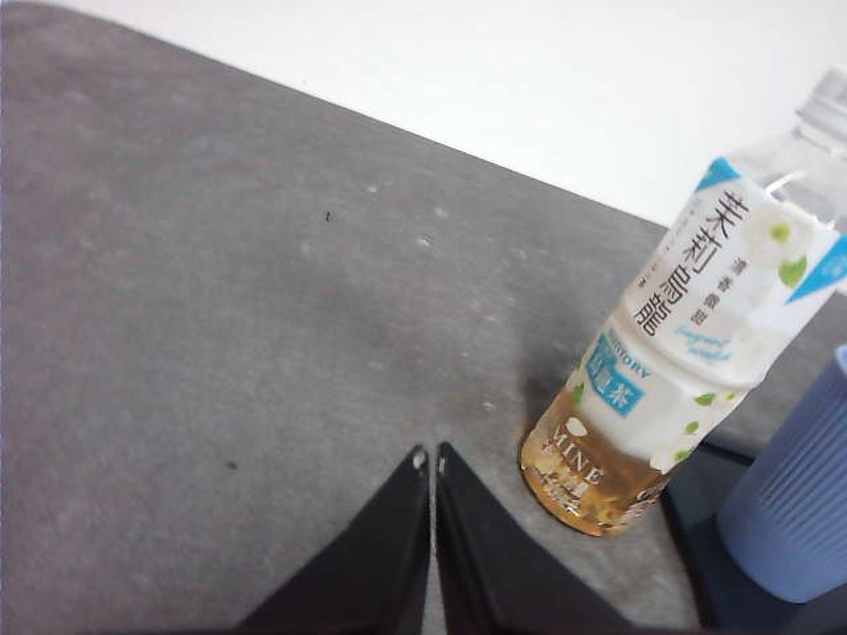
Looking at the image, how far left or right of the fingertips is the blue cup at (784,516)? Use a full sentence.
Laterally, the blue cup at (784,516) lies away from the gripper tips by 161 mm to the right.
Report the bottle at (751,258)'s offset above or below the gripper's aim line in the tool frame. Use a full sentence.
The up/down move of the end effector in its own frame that lines it up with the bottle at (751,258) is 18 mm up.
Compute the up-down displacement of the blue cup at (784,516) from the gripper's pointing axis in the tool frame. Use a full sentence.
To line the gripper up with the blue cup at (784,516) in its own frame, it must move 113 mm down.
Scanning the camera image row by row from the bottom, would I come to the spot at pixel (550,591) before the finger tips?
Yes.
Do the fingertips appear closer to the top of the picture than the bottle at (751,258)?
No.
